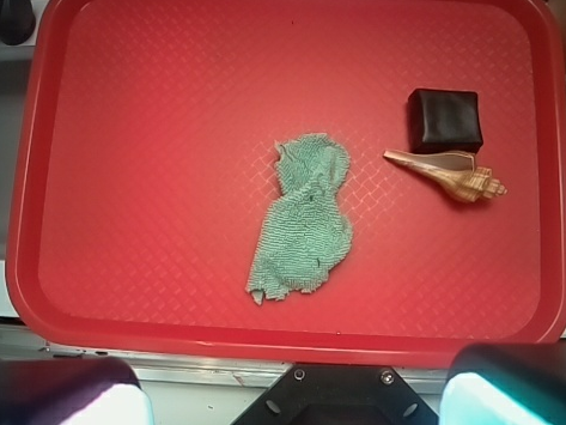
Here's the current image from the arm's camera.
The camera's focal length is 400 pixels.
What's the camera's distance to point (478,76)? Give it in inches. Just the number.
=> 13.0
What's the camera's distance to point (227,344)? Give it in inches. Just the number.
=> 11.1
What's the camera's distance to point (348,285)? Give it in inches. Just the number.
=> 11.9
What's the camera's distance to point (357,344)? Give it in inches. Just the number.
=> 11.2
What's the camera's distance to point (458,320)? Give it in inches. Just the number.
=> 11.7
What's the camera's distance to point (5,44)? Give it in inches. Just the number.
=> 13.9
Camera-to-point (347,305) range? Give it in inches. Just the number.
=> 11.8
